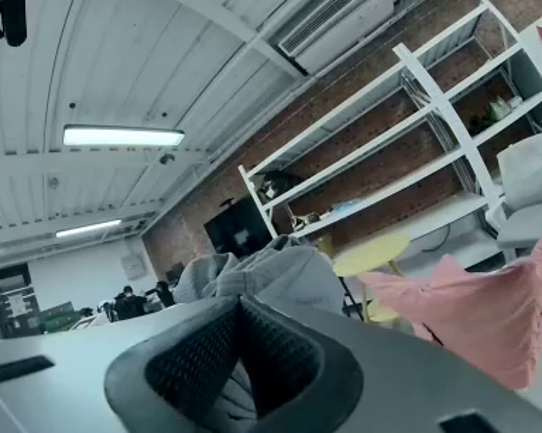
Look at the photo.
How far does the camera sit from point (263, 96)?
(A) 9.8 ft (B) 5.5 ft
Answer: A
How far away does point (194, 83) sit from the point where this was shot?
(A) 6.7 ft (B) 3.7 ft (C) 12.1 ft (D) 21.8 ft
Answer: A
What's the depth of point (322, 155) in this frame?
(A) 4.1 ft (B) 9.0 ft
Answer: B
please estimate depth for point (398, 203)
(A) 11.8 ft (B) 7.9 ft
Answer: B
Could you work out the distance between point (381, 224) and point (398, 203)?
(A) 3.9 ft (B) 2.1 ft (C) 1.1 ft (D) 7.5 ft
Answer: C
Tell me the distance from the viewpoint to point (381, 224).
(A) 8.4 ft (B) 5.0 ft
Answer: A
